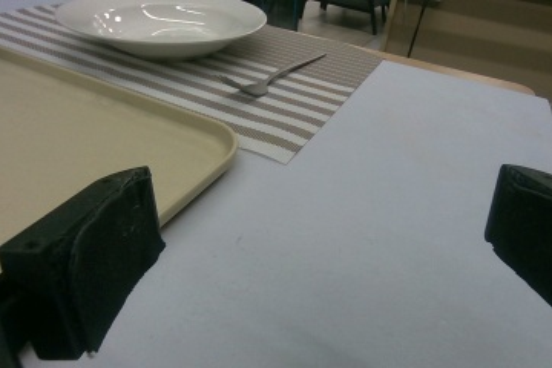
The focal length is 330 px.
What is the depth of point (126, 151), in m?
0.217
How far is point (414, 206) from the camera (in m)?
0.204
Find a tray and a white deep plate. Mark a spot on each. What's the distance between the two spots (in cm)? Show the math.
Tray: at (68, 129), depth ≈ 22.9 cm
White deep plate: at (178, 29), depth ≈ 40.6 cm
Difference in the image plane ≈ 15.2 cm
Depth difference = 40.6 - 22.9 = 17.7 cm
Total distance = √(difference in the image plane² + depth difference²) = √(15.2² + 17.7²) = 23.3 cm
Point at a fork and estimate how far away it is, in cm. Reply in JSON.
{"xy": [256, 88], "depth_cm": 30.8}
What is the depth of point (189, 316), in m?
0.139
